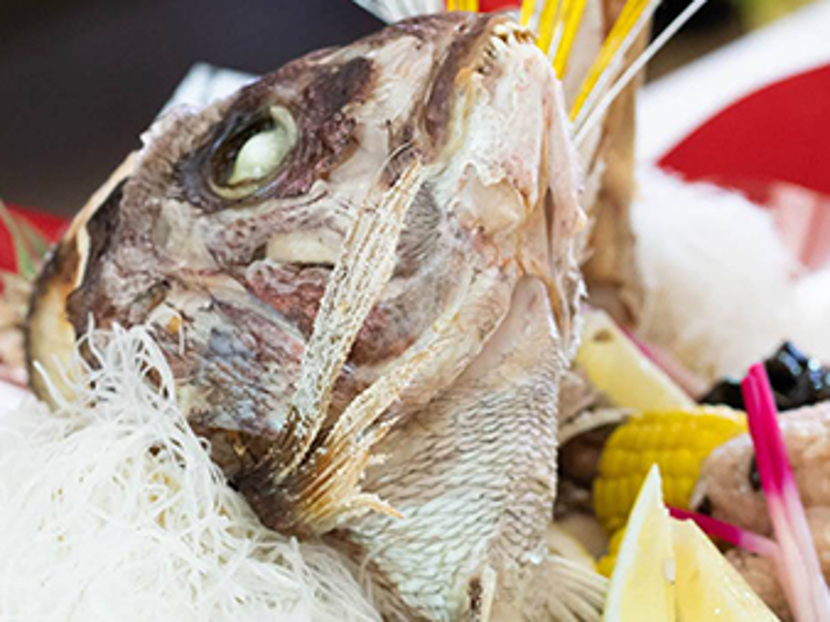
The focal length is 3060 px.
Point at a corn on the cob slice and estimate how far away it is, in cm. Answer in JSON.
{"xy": [664, 453], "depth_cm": 78.5}
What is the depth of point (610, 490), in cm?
78.9
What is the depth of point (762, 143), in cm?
95.9
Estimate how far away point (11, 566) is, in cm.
71.2
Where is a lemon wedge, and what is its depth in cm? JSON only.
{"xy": [644, 601], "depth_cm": 72.6}
